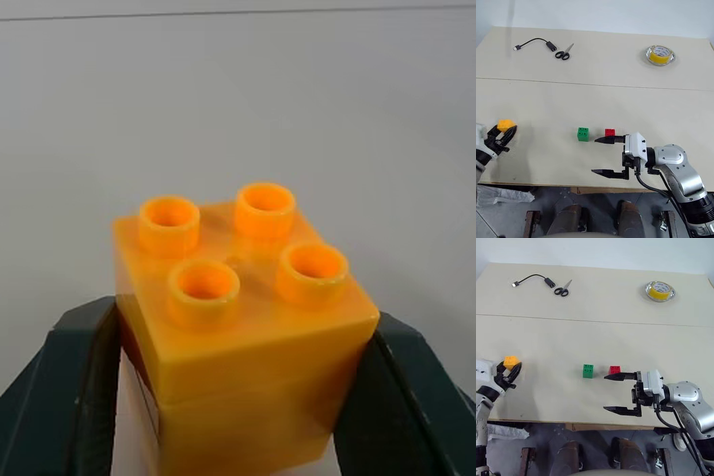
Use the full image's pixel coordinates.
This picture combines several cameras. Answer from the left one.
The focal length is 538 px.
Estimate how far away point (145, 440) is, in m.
0.10
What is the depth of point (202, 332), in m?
0.07
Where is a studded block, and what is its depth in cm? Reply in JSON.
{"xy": [236, 350], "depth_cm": 7.0}
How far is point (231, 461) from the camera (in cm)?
9.0
